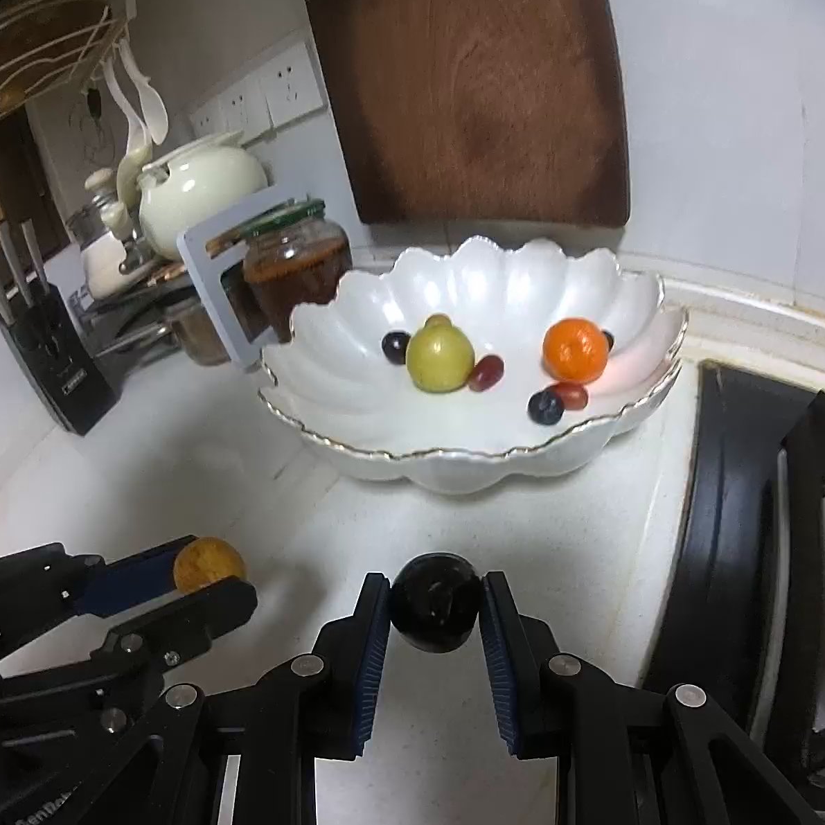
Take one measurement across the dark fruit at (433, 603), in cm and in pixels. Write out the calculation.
True span ~ 2.9 cm
Edges: (420, 649), (448, 553)
Apparent span = sqrt((448 - 420)**2 + (649 - 553)**2) = 100 px
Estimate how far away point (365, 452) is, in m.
0.193
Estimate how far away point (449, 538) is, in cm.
22.7
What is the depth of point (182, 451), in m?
0.346
